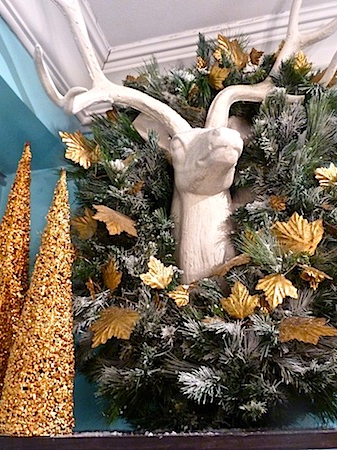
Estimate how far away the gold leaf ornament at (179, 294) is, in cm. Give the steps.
Edges: (180, 284), (179, 307)
True span: about 5.6 cm
Span in pixels = sqrt((180 - 179)^2 + (307 - 284)^2) = 23 px
Focal length: about 430 px
Distance = focal length * true span / span in pixels = 430 * 5.6 / 23 = 104.7 cm
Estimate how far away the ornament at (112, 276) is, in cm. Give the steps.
Edges: (111, 257), (111, 291)
True span: about 9.3 cm
Span in pixels = 291 - 257 = 34 px
Distance = focal length * true span / span in pixels = 430 * 9.3 / 34 = 117.6 cm
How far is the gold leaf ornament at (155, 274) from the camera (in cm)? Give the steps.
Edges: (147, 262), (174, 276)
True span: about 8.0 cm
Span in pixels = sqrt((174 - 147)^2 + (276 - 262)^2) = 30 px
Distance = focal length * true span / span in pixels = 430 * 8.0 / 30 = 114.7 cm
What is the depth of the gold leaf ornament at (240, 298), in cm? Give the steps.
Edges: (233, 285), (259, 306)
True span: about 7.9 cm
Span in pixels = sqrt((259 - 233)^2 + (306 - 285)^2) = 33 px
Distance = focal length * true span / span in pixels = 430 * 7.9 / 33 = 102.9 cm
